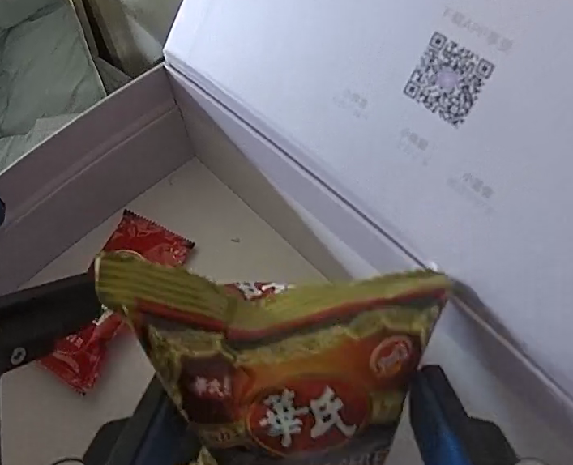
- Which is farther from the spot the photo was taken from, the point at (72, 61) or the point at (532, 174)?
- The point at (72, 61).
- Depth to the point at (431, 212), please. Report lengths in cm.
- About 12.4 centimetres.
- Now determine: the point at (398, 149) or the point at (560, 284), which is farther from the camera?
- The point at (398, 149).
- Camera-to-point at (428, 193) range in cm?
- About 12.4 centimetres.
